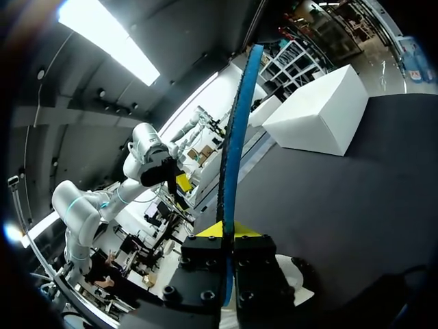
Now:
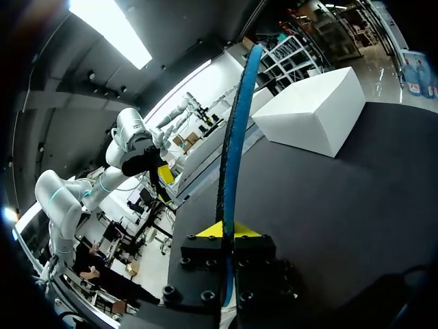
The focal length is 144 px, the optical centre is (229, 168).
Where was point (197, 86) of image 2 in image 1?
[207, 99]
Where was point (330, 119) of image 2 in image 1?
[335, 118]
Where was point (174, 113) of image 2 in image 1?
[187, 127]
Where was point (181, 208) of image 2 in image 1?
[199, 219]
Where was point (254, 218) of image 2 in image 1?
[269, 223]
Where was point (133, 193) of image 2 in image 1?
[150, 207]
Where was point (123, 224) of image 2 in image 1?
[140, 237]
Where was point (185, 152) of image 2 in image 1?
[200, 165]
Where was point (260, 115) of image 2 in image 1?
[270, 122]
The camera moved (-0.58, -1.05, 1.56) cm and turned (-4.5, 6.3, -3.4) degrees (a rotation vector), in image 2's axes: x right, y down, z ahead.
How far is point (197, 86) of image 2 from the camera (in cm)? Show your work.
Match in image 1: (207, 99)
Lens distortion: too large to triangulate
Depth by eye ≈ 401.9 cm
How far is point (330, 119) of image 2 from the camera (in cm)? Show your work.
Match in image 1: (335, 118)
Lens distortion: too large to triangulate
Depth by eye ≈ 26.2 cm
